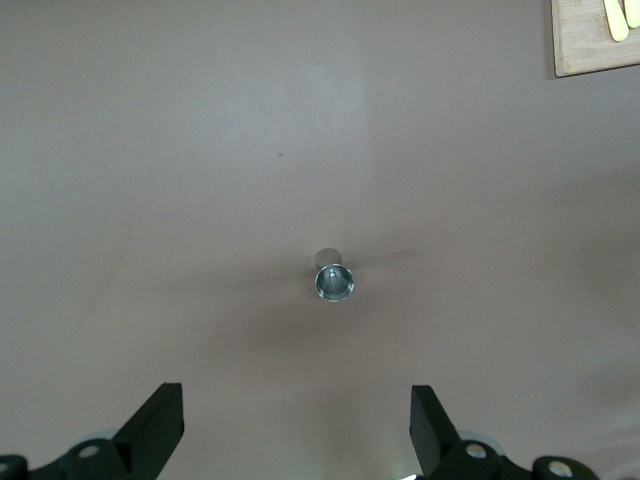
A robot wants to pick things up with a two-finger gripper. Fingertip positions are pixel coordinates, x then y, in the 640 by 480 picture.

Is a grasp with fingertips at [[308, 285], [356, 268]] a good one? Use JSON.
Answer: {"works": true}

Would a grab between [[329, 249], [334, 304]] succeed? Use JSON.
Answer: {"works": true}

